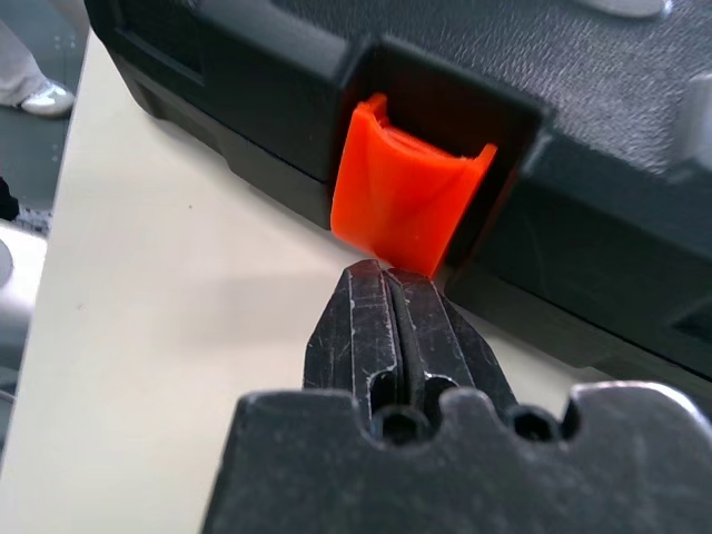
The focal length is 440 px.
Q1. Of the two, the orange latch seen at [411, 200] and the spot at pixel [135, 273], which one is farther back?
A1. The spot at pixel [135, 273]

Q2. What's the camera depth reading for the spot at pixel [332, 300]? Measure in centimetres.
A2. About 8.0 centimeters

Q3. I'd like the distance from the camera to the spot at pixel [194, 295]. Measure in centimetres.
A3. About 13.3 centimeters

